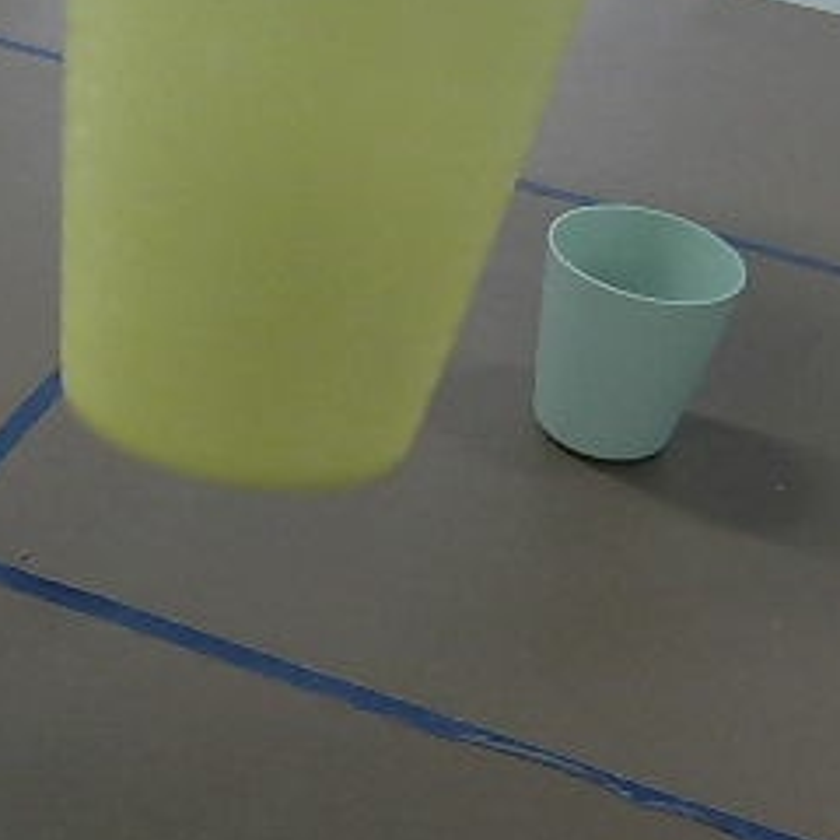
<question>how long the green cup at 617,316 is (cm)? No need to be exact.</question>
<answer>10 centimetres</answer>
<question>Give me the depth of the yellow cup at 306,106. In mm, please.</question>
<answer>255 millimetres</answer>
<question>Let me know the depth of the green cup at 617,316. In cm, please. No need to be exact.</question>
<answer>61 centimetres</answer>
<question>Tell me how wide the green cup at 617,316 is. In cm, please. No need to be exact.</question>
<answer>7 centimetres</answer>
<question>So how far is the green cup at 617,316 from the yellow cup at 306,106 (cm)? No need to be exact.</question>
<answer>37 centimetres</answer>
